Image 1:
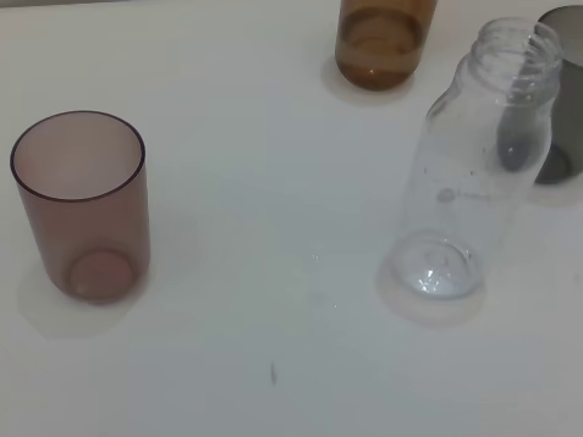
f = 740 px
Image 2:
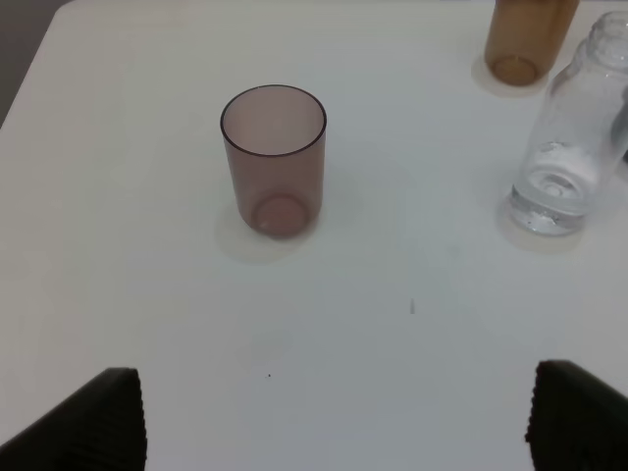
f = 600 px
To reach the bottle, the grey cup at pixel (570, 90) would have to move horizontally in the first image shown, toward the left.
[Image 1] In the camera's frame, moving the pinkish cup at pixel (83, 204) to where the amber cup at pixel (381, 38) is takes 0.19 metres right, 0.14 metres up and 0.16 metres forward.
